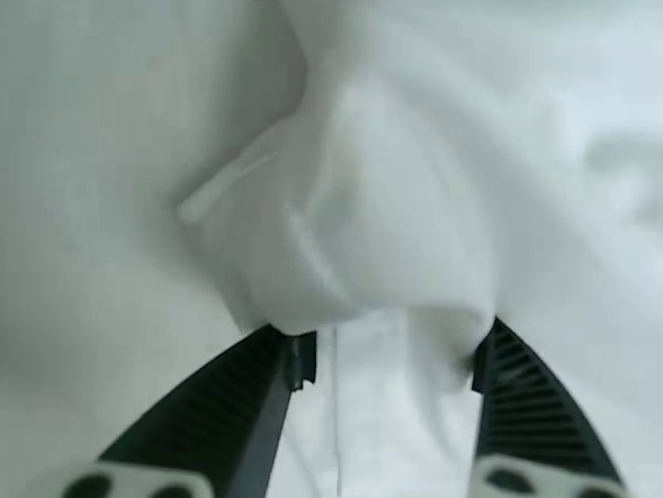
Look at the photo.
Input: I want to know how far point (115, 197) is from the camera. No need to be exact.
Output: ~12 cm
Input: Along the viewing direction, how far away is point (575, 451)? No need to be exact.
Output: ~8 cm
Input: How much distance lies between point (242, 390) and point (575, 451), point to point? No need to be exact.
Output: ~6 cm
Input: In the actual world, point (131, 96) is how far from point (338, 323)? No need to be exact.
Output: ~7 cm
Input: From the camera, how far is point (131, 96)? No need to be exact.
Output: ~11 cm
Input: How far apart, point to point, are point (278, 100) and point (115, 197)? No need to be exact.
Output: ~4 cm
